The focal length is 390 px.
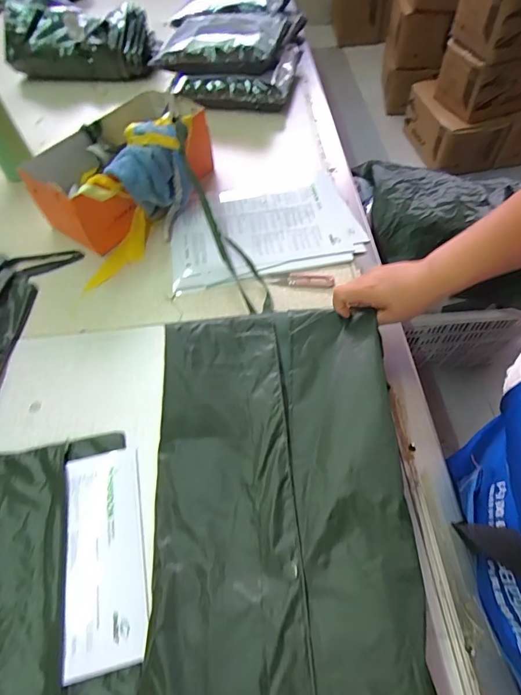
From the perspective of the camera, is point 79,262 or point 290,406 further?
point 79,262

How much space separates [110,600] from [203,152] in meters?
0.74

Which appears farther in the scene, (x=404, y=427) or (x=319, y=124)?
(x=319, y=124)

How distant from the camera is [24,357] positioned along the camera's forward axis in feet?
1.86

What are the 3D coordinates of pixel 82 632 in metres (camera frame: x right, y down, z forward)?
(-0.174, 0.278, 0.382)

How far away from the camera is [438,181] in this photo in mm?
1091

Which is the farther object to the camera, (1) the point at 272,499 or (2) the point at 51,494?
(2) the point at 51,494

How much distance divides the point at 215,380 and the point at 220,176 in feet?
1.77

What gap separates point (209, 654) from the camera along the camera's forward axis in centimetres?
30.6

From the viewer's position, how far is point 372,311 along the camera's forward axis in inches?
18.47

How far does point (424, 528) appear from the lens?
417 millimetres

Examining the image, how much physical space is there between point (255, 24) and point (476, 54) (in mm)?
1821

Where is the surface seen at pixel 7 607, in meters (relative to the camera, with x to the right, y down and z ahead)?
(-0.254, 0.261, 0.393)

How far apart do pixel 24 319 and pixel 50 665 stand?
0.45 meters

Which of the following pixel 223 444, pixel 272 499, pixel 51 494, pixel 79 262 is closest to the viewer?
pixel 272 499

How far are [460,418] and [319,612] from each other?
1.23m

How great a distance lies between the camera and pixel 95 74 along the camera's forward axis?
3.180 feet

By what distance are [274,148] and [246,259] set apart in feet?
1.23

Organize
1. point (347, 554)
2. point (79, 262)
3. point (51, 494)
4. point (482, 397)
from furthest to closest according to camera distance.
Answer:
point (482, 397)
point (79, 262)
point (51, 494)
point (347, 554)

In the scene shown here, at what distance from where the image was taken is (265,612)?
0.32m

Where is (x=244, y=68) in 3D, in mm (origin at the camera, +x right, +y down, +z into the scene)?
(-34, -599, 839)

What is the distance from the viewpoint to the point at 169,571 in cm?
34.3

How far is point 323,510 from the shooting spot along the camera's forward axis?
0.36 meters
